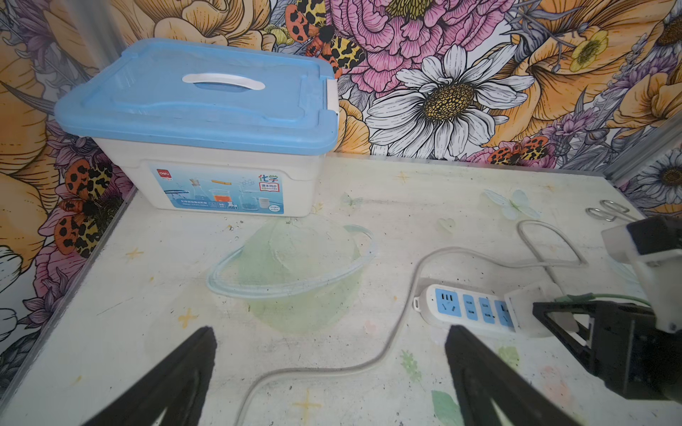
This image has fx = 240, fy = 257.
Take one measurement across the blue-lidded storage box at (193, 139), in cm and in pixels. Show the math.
True span ≈ 26.6 cm
Edges: (186, 208), (205, 44)
Span in the image = √((205 - 186)² + (208 - 44)²) = 165 px
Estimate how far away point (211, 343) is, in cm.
9.2
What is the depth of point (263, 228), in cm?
41.6
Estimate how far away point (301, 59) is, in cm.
42.8
